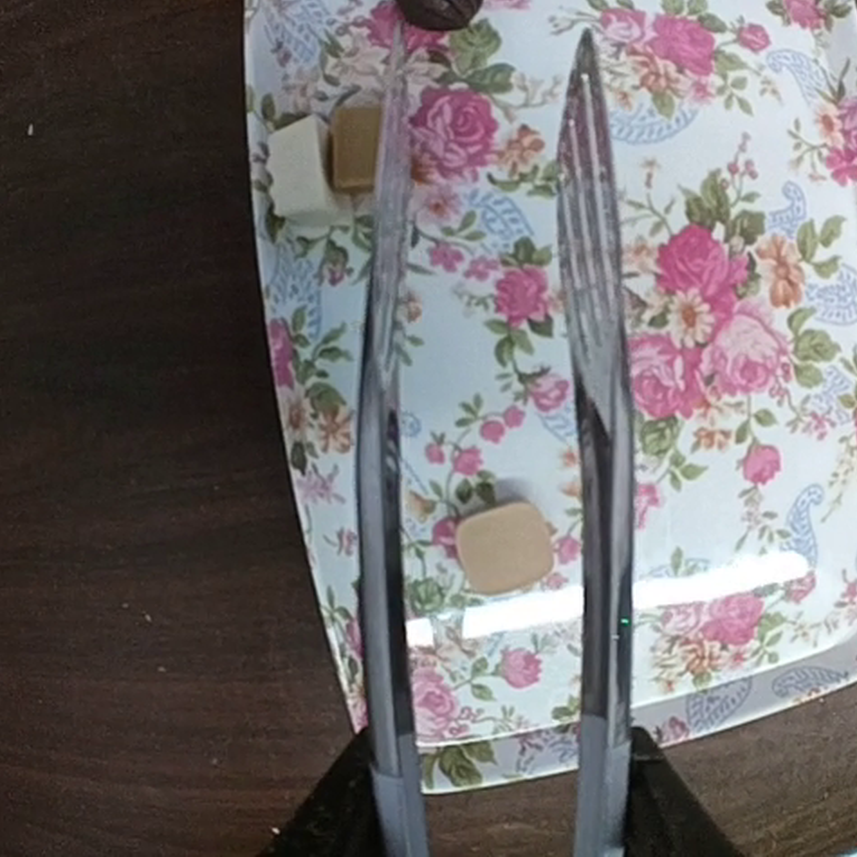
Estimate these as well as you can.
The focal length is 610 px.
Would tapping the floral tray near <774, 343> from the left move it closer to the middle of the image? no
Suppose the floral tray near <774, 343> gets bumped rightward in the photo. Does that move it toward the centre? no
